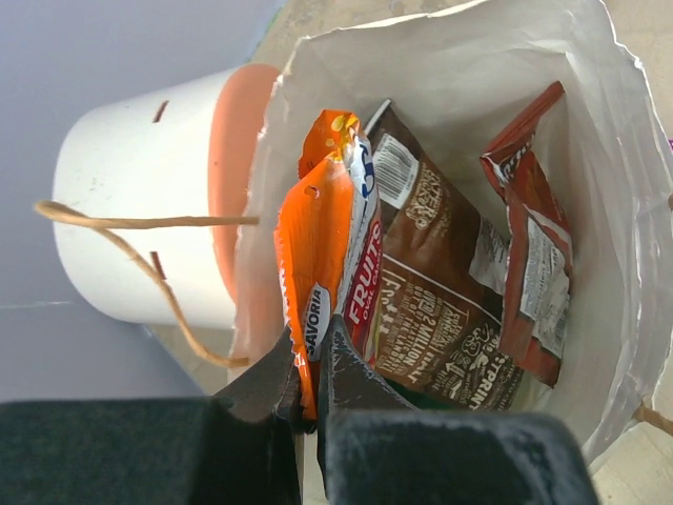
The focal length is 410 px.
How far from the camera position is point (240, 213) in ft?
0.93

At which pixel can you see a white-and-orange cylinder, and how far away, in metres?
(137, 210), 0.294 metres

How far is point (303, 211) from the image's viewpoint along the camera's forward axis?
123 millimetres

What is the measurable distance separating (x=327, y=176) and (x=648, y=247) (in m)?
0.15

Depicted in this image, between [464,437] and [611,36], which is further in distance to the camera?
[611,36]

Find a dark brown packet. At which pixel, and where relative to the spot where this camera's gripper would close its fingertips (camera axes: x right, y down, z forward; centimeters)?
(436, 316), offset (7.4, 1.7, 13.7)

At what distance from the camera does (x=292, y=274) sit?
0.373ft

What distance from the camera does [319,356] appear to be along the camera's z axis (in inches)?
4.20

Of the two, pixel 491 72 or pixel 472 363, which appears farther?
pixel 472 363

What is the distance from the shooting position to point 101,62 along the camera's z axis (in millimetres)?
446

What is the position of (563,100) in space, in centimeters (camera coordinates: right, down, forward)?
(12.2, -8.6, 22.4)

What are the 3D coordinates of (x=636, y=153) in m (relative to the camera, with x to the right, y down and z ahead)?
(0.133, -0.046, 0.182)

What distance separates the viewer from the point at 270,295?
222 millimetres

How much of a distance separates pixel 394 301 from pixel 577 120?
15.0 cm

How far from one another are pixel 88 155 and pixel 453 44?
284mm

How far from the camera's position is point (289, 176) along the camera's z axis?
8.85 inches

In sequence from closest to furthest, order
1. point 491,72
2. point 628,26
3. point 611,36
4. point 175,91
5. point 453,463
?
point 453,463
point 611,36
point 491,72
point 175,91
point 628,26

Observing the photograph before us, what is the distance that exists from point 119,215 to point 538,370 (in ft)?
1.11

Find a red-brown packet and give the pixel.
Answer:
(531, 274)

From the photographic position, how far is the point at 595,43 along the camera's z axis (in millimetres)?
171
